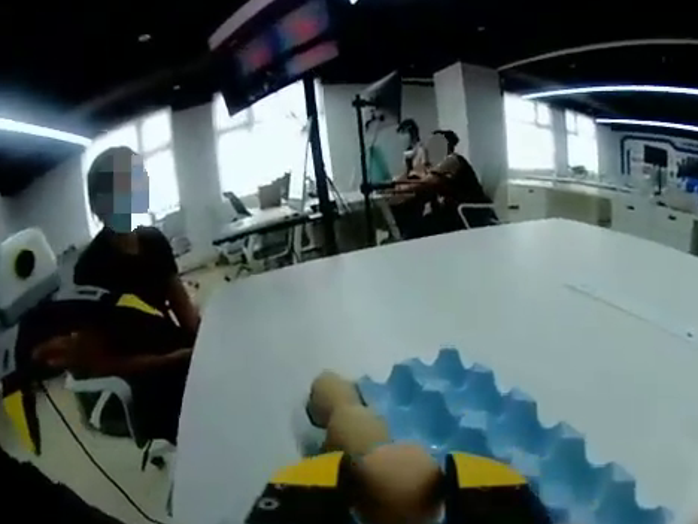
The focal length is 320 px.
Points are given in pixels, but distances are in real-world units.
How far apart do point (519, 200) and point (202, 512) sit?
142.49 inches

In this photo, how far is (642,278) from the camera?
40.2 centimetres

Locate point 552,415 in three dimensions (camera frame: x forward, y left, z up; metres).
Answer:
(0.197, -0.168, -0.125)

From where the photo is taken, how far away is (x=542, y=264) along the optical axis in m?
0.541

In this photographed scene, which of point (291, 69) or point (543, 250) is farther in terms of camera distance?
point (291, 69)

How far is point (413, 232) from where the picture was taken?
2534 millimetres

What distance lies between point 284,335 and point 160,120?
485.0 cm

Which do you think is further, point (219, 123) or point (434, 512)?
point (219, 123)

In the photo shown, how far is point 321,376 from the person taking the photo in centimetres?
22.2

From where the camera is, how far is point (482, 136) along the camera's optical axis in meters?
3.915

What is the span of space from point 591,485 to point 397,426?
13.7cm

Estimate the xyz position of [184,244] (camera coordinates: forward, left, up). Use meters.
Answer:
(3.774, 2.202, 0.306)

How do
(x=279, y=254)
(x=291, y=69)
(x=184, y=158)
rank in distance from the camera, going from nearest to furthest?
(x=291, y=69), (x=279, y=254), (x=184, y=158)

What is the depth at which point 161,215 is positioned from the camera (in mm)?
3997

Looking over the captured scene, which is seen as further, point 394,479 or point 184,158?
point 184,158

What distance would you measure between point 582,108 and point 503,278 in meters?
7.490

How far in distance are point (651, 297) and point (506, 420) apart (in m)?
0.421

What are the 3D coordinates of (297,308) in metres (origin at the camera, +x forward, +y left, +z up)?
(0.503, 0.085, -0.073)

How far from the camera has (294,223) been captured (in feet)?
2.727

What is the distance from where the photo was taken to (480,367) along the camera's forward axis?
9.02 inches

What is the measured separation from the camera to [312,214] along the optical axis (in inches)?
32.88

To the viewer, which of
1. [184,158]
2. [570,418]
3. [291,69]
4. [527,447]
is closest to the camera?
[527,447]

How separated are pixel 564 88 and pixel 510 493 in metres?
6.220
